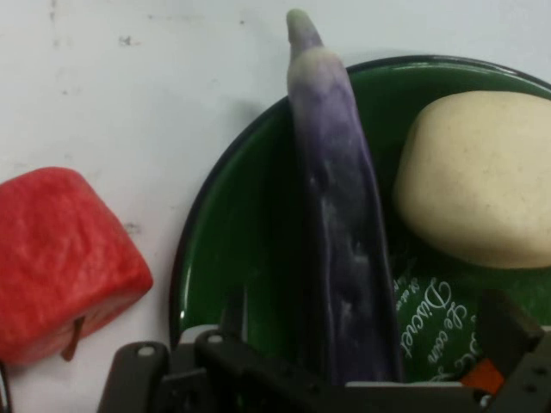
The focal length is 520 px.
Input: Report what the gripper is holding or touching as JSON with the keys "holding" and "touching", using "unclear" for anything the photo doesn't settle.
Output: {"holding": "unclear", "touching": "unclear"}
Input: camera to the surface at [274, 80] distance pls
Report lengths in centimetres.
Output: 27 cm
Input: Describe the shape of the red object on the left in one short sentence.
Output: It is roughly a cube with rounded edges.
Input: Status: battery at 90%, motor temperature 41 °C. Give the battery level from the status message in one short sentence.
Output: The battery level is 90%.
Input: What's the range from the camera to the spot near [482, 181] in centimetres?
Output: 19 cm
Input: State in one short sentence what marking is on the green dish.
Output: It has white lettering in a decorative script.
